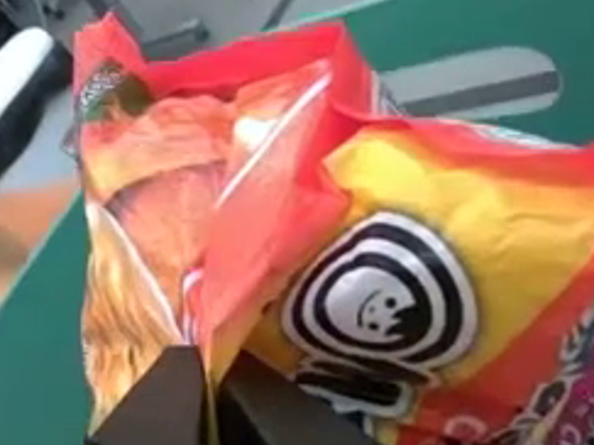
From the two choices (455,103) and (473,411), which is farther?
(455,103)

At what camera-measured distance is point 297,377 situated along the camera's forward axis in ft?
0.362

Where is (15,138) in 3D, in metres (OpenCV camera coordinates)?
(-0.664, -0.202, 1.801)

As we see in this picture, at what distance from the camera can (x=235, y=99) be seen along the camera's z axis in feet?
0.414

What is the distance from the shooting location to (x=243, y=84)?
12.7cm

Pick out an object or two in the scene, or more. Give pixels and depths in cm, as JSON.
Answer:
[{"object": "orange-and-red snack bag", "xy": [414, 326], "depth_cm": 10.4}]

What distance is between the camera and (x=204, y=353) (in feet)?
0.321

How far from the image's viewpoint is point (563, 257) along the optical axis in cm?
10.4

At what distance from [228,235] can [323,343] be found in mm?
19

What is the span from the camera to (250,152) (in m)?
0.114

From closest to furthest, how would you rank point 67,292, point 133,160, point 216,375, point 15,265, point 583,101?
point 216,375, point 133,160, point 583,101, point 67,292, point 15,265

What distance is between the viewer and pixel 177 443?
0.243 ft

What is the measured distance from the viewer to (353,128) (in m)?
0.115

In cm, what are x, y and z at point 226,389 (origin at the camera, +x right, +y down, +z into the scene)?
(-0.8, 1.9, 9.1)

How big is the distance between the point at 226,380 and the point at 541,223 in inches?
1.69

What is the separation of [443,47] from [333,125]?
0.356 feet

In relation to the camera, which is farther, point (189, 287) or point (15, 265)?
point (15, 265)

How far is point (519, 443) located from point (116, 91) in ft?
0.270
